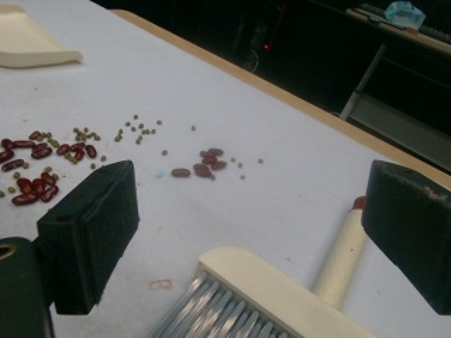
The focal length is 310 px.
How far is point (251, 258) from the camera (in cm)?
22.0
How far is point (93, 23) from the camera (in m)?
0.522
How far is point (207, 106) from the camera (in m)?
0.400
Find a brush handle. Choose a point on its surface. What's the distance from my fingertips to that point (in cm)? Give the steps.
Where the fingertips would meet: pixel (250, 186), depth ≈ 11.2 cm
Brush handle: pixel (331, 285), depth ≈ 22.6 cm
Ahead = object depth - fingertip depth = 22.6 - 11.2 = 11.4 cm
Right of the fingertips ≈ 6.9 cm
Down from the fingertips ≈ 8.0 cm
Distance = √(ahead² + right² + down²) = √(11.4² + 6.9² + 8.0²) = 15.5 cm
